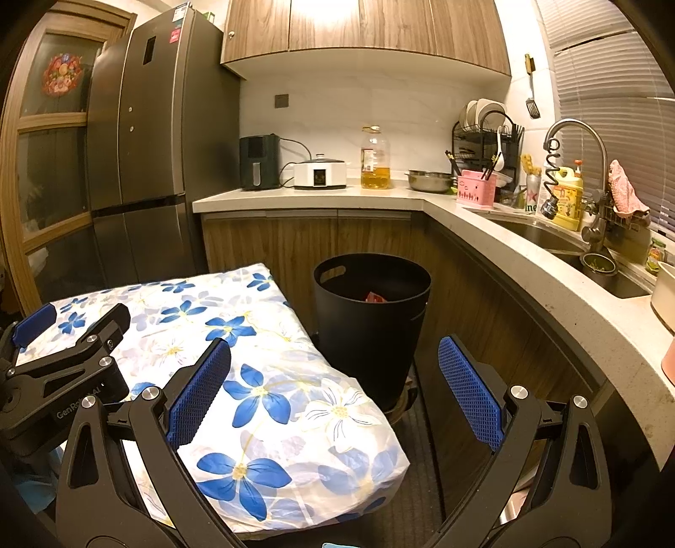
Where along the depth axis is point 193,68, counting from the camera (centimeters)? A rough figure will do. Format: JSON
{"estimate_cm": 74}

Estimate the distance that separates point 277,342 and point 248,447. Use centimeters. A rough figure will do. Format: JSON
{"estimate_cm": 19}

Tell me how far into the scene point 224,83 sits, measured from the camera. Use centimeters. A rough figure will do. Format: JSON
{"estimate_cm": 104}

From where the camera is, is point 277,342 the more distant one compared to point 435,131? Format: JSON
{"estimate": false}

